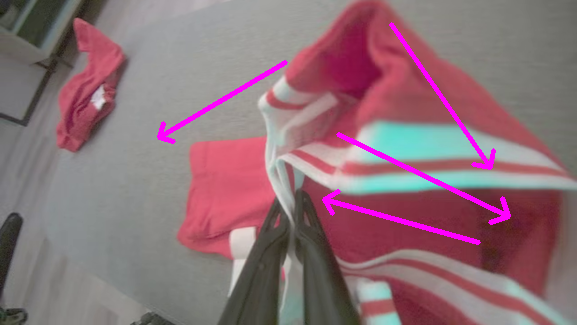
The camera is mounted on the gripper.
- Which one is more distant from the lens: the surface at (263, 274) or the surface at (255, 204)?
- The surface at (255, 204).
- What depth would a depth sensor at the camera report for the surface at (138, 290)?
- About 29.3 cm.
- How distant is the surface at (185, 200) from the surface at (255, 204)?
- About 11.3 cm.
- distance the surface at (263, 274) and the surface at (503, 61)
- About 25.1 cm.
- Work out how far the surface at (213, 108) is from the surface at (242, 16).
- About 15.9 cm.
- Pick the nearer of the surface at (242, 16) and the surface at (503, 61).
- The surface at (503, 61).
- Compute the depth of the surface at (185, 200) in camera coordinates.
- About 26.9 cm.
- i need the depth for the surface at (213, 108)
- About 28.4 cm.
